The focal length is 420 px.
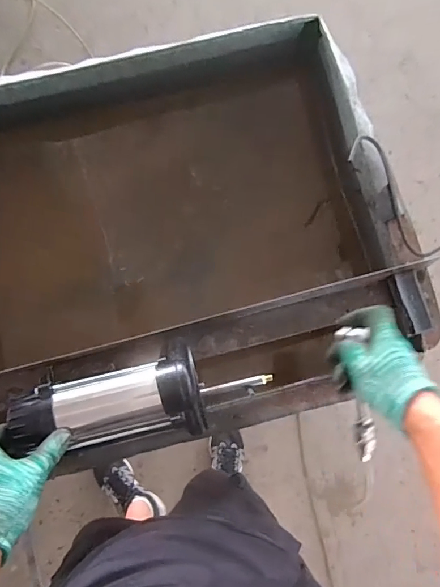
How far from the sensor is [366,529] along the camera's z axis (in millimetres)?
1284

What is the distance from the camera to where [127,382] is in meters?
0.525

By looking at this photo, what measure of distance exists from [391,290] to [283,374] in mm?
233

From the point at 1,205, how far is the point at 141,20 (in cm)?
128.0

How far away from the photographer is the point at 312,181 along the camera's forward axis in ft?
2.787

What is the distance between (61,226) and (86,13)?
131.5cm

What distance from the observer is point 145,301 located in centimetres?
79.6

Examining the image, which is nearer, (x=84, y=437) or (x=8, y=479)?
(x=8, y=479)

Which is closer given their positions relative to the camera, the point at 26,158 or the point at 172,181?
the point at 26,158

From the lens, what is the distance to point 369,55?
5.558ft

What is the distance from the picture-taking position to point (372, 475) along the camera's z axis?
1307 mm

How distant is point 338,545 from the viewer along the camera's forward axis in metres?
1.292

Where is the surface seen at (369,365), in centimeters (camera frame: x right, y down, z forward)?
(15.7, 8.0, 44.1)

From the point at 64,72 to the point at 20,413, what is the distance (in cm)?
53.9

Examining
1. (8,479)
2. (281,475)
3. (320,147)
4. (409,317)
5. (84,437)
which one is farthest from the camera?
(281,475)

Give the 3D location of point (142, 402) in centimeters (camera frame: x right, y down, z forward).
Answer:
(-10.1, 14.4, 52.3)

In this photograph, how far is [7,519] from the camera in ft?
1.233

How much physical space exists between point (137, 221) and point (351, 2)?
1.491 metres

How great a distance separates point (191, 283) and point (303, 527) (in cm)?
97.5

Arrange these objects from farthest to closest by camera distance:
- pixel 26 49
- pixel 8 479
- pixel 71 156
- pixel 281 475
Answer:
pixel 26 49 → pixel 281 475 → pixel 71 156 → pixel 8 479

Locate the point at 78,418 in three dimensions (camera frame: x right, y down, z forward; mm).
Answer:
(-173, 155, 489)

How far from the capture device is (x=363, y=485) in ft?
4.275

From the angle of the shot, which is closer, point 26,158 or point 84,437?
point 84,437
